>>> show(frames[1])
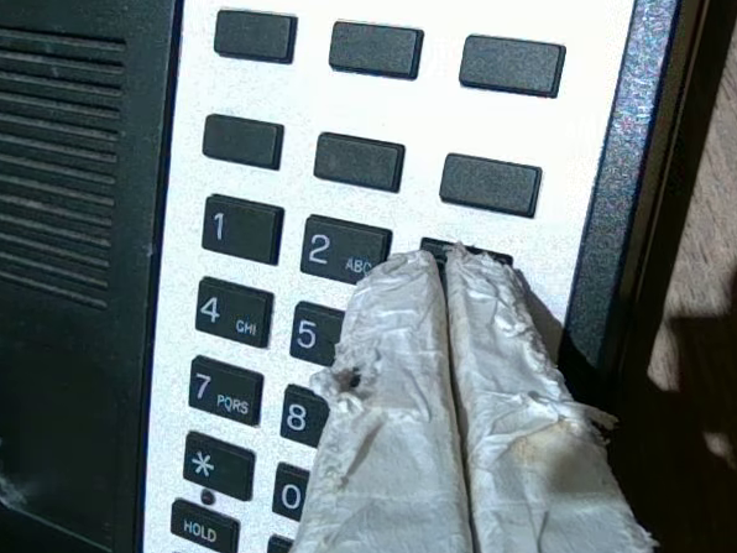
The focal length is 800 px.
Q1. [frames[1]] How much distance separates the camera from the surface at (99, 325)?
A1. It's 15.9 centimetres away.

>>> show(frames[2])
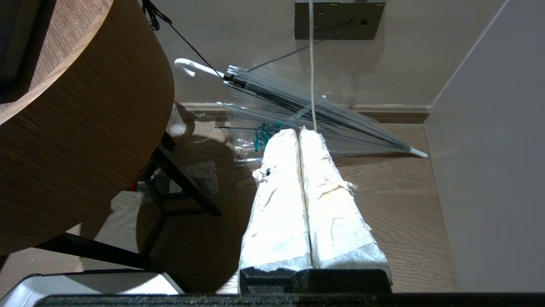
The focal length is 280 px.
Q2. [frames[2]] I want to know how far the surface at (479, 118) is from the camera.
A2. It's about 57.3 centimetres away.

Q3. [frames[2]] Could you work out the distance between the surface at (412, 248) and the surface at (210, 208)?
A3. Around 52.2 centimetres, point to point.

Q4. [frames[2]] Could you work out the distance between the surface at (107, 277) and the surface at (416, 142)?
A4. About 83.1 centimetres apart.

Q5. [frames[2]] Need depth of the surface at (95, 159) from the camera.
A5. About 28.2 centimetres from the camera.

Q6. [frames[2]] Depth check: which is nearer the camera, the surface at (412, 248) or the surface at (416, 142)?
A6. The surface at (412, 248) is the nearer one.

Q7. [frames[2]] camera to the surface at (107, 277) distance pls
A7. The surface at (107, 277) sits about 45.8 centimetres away.

